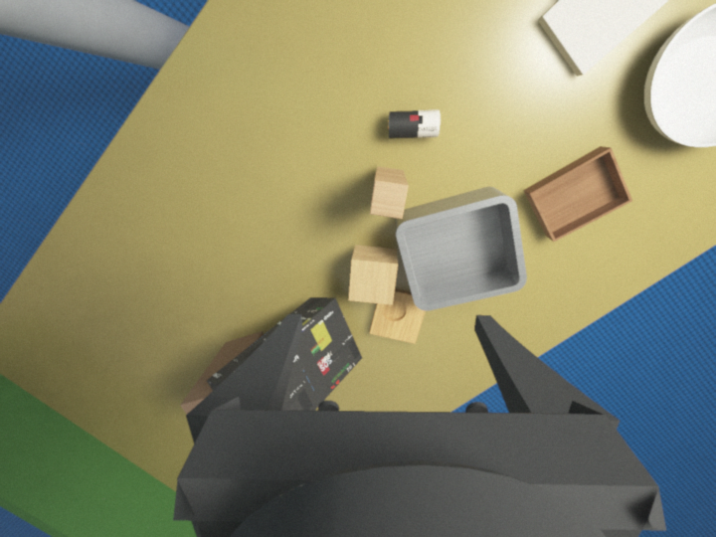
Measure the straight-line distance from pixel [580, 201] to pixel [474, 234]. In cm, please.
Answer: 12 cm
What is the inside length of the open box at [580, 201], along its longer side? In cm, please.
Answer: 8 cm
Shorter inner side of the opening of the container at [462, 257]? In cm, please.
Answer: 9 cm
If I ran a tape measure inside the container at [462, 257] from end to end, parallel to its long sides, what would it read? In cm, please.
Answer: 11 cm
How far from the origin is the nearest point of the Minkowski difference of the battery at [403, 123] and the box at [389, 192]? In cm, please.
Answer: 3 cm
